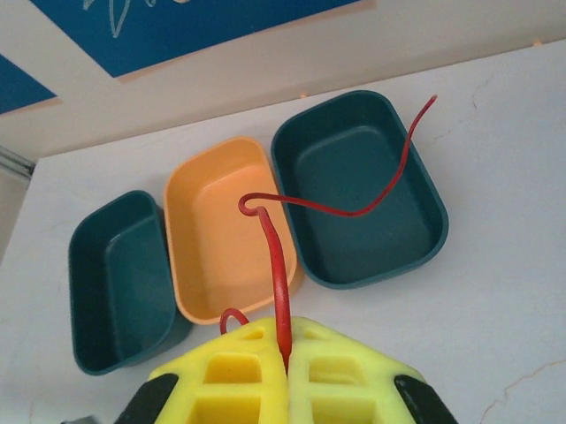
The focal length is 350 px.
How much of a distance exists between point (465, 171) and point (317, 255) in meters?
0.211

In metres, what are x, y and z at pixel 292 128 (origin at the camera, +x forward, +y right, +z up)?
(0.478, 0.015, 0.115)

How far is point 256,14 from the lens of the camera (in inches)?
17.61

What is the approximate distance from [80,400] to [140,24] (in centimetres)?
53.7

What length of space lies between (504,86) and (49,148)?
0.845m

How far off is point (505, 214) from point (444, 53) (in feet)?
0.823

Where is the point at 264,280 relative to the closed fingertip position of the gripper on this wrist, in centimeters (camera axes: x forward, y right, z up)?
(37.0, -2.3, -5.8)

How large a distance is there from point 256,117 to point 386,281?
341 mm

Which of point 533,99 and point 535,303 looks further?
point 533,99

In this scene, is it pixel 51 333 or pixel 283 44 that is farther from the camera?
pixel 51 333

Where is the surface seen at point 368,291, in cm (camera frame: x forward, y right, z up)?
(41.5, 10.4, -9.6)

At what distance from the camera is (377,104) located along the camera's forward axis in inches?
17.56

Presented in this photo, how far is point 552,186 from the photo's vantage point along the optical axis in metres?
0.387

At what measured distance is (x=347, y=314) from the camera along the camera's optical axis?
41.3 centimetres

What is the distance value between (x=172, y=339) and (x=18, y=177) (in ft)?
2.067

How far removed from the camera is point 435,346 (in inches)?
14.51

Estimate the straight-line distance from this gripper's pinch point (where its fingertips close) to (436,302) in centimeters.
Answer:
34.4

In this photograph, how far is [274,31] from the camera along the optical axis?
470mm

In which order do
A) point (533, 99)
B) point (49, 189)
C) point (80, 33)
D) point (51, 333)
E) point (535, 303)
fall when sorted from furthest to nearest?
point (49, 189)
point (51, 333)
point (80, 33)
point (533, 99)
point (535, 303)

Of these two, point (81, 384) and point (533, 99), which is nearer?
point (533, 99)

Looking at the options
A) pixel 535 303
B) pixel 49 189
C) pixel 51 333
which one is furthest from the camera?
pixel 49 189

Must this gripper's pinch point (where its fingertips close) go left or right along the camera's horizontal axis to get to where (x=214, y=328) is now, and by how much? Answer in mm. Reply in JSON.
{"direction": "left", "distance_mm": 91}

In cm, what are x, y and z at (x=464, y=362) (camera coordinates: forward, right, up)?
(35.4, 18.9, -15.5)

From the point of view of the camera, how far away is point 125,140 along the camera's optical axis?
68.6 cm

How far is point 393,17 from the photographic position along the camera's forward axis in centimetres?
44.5

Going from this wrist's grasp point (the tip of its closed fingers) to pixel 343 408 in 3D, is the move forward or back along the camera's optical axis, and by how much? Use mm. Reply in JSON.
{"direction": "back", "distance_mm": 34}

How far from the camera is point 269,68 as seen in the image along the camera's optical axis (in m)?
0.530
